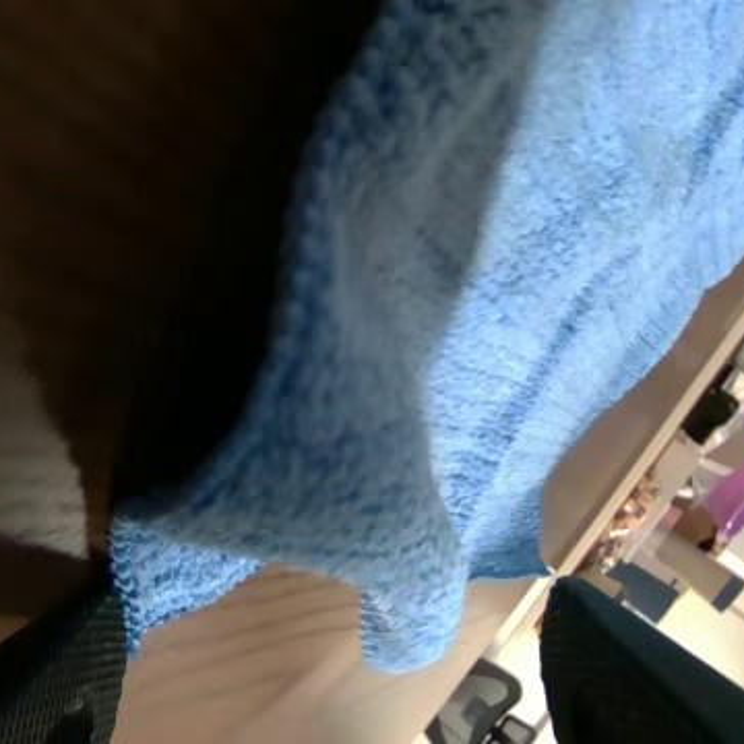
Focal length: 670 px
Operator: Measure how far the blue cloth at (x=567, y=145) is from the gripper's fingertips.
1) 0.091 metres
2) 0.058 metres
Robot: 1
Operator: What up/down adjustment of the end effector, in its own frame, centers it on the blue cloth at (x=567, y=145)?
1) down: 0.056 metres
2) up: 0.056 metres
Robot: 2
